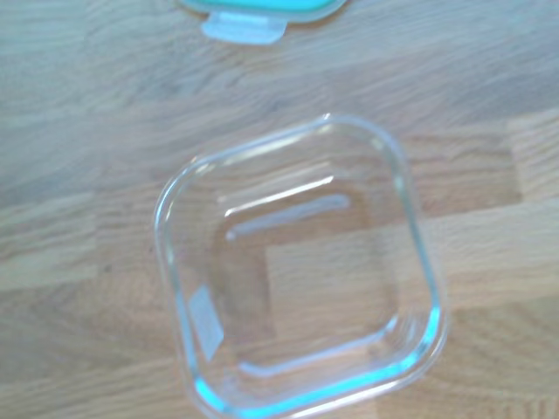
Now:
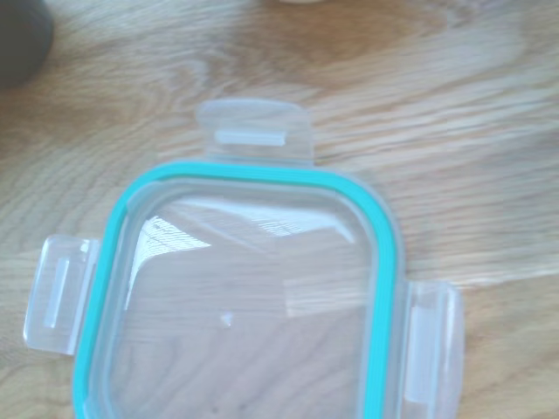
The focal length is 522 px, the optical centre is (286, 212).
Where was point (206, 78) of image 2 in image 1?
out of view
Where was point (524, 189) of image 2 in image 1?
out of view
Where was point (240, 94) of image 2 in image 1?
out of view
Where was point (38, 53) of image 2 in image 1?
out of view
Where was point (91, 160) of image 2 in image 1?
out of view
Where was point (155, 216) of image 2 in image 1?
out of view
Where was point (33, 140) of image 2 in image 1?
out of view
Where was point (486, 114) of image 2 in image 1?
out of view
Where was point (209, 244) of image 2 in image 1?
out of view
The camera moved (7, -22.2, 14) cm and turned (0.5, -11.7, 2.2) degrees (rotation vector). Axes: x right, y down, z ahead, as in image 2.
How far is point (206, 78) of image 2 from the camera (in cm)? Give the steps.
Match in image 1: out of view, so can't triangulate
Depth ~ 24.3 cm
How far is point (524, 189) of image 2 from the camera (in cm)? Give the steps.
Match in image 1: out of view, so can't triangulate
Depth ~ 19.1 cm
